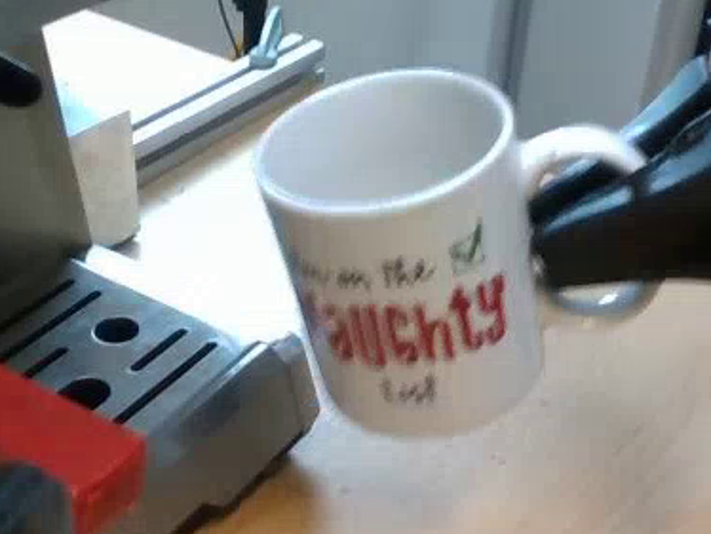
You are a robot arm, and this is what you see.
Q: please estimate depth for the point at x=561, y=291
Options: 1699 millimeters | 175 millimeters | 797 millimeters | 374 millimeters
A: 374 millimeters
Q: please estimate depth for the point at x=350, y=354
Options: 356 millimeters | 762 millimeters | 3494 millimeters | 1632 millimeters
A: 356 millimeters
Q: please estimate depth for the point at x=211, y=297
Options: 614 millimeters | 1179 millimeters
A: 614 millimeters
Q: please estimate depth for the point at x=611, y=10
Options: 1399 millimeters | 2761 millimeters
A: 1399 millimeters
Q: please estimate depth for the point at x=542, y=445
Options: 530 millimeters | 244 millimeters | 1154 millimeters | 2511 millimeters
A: 530 millimeters
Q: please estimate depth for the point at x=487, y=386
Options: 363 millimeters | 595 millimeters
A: 363 millimeters
